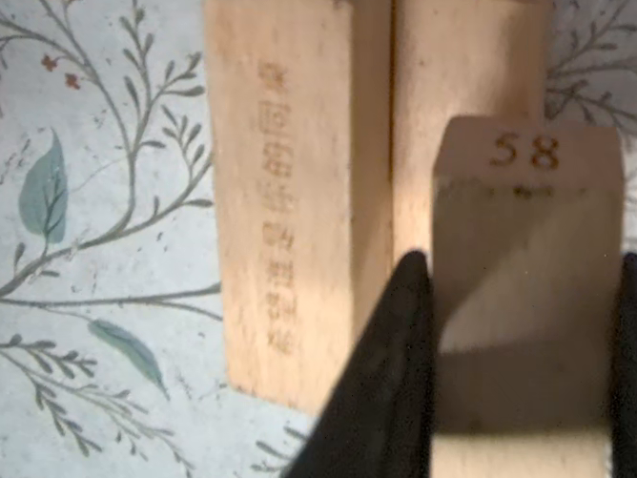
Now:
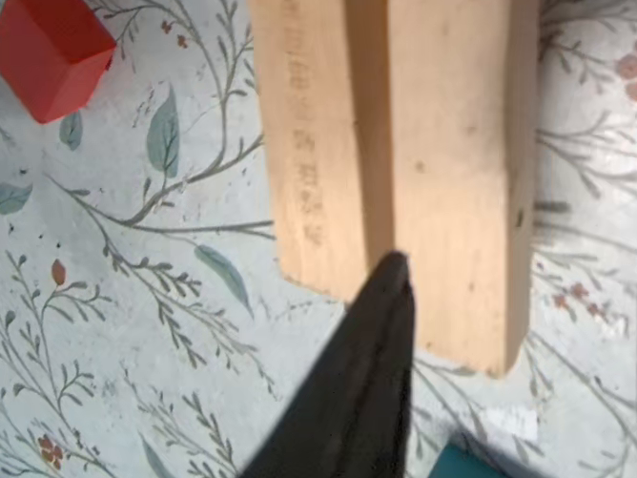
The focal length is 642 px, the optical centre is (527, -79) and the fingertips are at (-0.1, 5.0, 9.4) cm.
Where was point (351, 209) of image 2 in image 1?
[338, 317]
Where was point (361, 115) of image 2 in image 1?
[360, 209]
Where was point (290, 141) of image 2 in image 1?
[257, 234]
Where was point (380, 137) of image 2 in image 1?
[379, 225]
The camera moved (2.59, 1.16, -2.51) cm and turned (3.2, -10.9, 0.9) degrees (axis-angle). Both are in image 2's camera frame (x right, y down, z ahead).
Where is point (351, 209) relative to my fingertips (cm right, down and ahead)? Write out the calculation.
Match in image 1: (338, 317)
Lens distortion: small
Corrected for the turn = (338, 317) rotated by (-3.2, 10.9, -0.9) degrees = (467, 355)
Shift in y = 355 − 209 = 146 px
Pixels from centre = 355 − (-79) = 434 px
Depth = (focal length × move down − pixels from centre × move ahead) / shift = (642 × 1.16 − 434 × (-2.51)) / 146 = (744.72 − (-1089.34)) / 146 = 1834.06 / 146 = 12.6 cm
Right of the camera ≈ -3.4 cm
Down from the camera ≈ 5.3 cm
Offset = (right, down, depth) − fingertips = (-3.4, 5.3, 12.6) − (-0.1, 5.0, 9.4) = (-3.3, 0.3, 3.2) cm
Would the fingertips close on that exact spot? no
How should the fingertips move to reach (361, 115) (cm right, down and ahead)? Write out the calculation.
Match in image 1: (360, 209)
Lens distortion: small
Corrected for the turn = (360, 209) rotated by (-3.2, 10.9, -0.9) degrees = (488, 245)
Shift in y = 245 − 115 = 130 px
Pixels from centre = 245 − (-79) = 324 px
Depth = (focal length × move down − pixels from centre × move ahead) / shift = (642 × 1.16 − 324 × (-2.51)) / 130 = (744.72 − (-813.24)) / 130 = 1557.96 / 130 = 12.0 cm
Right of the camera ≈ -3.1 cm
Down from the camera ≈ 3.4 cm
Offset = (right, down, depth) − fingertips = (-3.1, 3.4, 12.0) − (-0.1, 5.0, 9.4) = (-3.0, -1.6, 2.6) cm
Would the fingertips close on that exact spot? no
